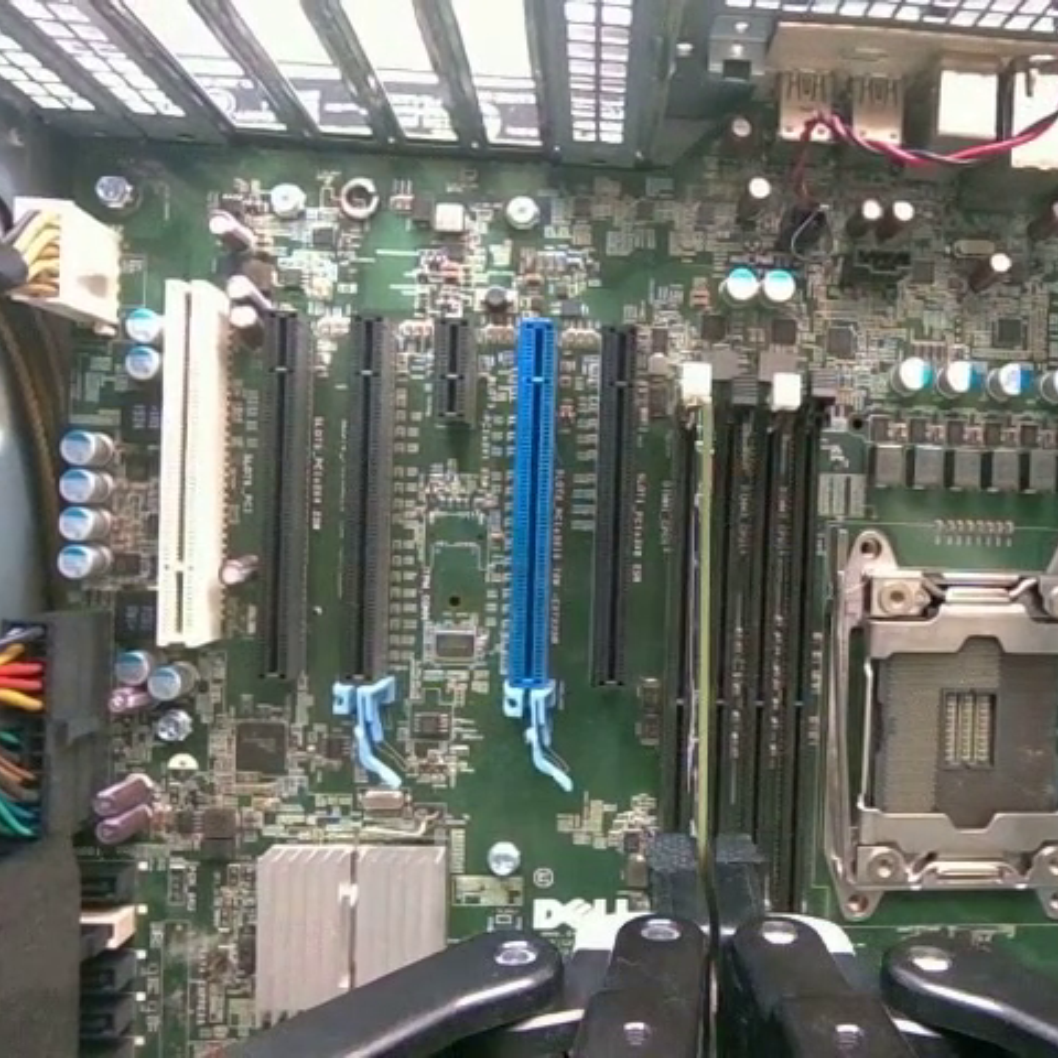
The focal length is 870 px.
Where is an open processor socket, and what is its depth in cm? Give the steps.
Position in the image: (973, 728)
Edge pixels: (974, 571), (974, 889)
Size in the image = 889 - 571 = 318 px
Physical size ~ 8.4 cm
Distance from the camera = focal length * physical size / size in the image = 870 * 8.4 / 318 = 23.0 cm
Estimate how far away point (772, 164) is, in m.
0.223
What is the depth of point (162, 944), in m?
0.215
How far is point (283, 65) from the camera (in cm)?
18.1
